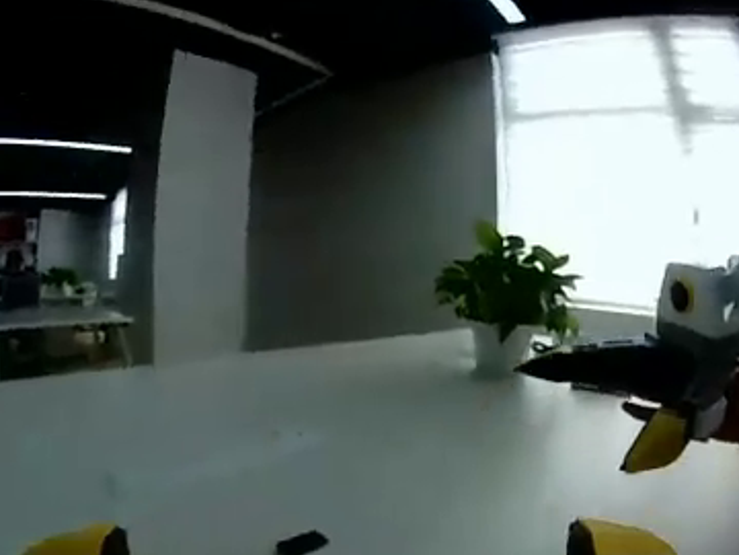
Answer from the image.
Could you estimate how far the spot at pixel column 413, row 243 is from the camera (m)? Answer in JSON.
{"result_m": 2.96}

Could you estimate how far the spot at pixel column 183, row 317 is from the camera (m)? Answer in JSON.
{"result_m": 2.78}

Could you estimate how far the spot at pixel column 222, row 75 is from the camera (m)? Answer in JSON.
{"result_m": 3.02}

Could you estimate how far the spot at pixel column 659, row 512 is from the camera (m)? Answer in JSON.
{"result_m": 0.34}

